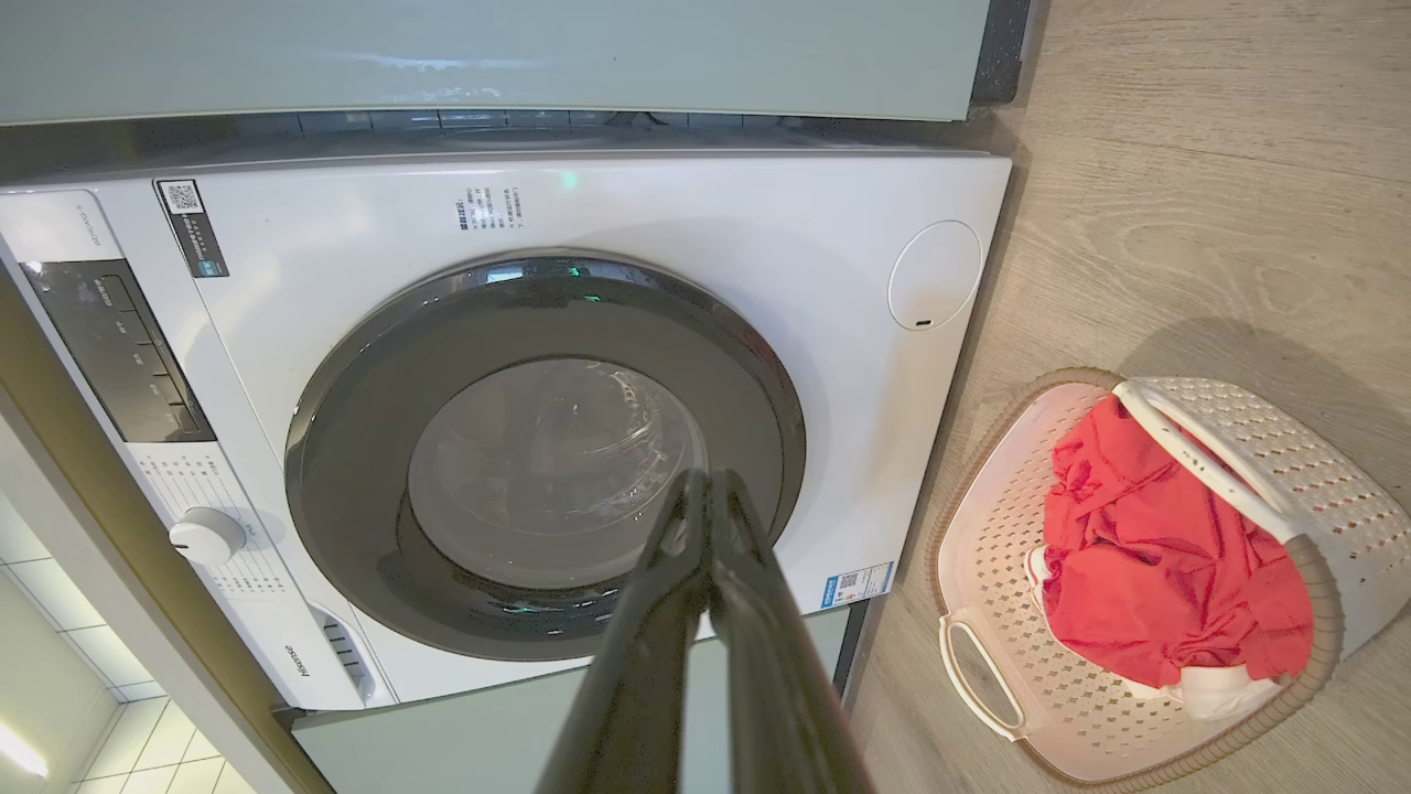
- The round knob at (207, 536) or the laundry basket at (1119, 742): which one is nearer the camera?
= laundry basket
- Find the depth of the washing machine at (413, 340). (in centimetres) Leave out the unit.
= 41.0
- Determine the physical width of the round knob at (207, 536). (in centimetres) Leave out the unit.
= 5.3
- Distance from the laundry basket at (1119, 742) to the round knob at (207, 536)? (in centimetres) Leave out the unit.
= 76.5
